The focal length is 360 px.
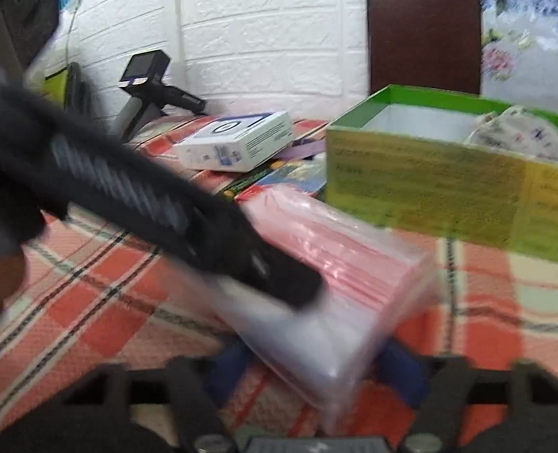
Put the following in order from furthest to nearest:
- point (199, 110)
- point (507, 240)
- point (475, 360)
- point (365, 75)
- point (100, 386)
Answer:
1. point (199, 110)
2. point (365, 75)
3. point (507, 240)
4. point (475, 360)
5. point (100, 386)

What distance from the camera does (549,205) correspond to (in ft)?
0.574

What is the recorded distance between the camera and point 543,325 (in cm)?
14.4

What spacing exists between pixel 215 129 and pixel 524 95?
1.357 ft

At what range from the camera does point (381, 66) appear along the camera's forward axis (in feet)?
1.583

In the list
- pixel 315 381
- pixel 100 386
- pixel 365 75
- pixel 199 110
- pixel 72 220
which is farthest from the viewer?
pixel 199 110

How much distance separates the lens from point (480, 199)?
0.653 feet

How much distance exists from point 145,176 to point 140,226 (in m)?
0.011

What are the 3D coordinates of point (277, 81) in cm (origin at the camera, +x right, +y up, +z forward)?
(-0.7, 25.2, 58.6)

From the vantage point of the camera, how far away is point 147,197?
0.076 m

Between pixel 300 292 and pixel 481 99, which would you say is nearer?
pixel 300 292

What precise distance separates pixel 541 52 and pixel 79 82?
922 millimetres

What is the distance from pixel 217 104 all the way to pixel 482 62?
47.3 centimetres

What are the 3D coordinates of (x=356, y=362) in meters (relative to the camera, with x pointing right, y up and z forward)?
(0.026, -0.047, 0.116)

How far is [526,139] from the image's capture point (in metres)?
0.259

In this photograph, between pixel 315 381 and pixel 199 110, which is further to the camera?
pixel 199 110

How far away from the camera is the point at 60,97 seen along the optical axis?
72.9 cm

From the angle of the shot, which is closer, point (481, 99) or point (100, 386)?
point (100, 386)

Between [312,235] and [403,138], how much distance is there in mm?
99

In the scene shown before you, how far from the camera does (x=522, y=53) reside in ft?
1.192

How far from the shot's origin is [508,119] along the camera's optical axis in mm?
265

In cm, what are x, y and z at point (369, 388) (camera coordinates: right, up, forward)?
(3.6, -6.6, 13.3)

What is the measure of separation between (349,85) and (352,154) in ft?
1.180
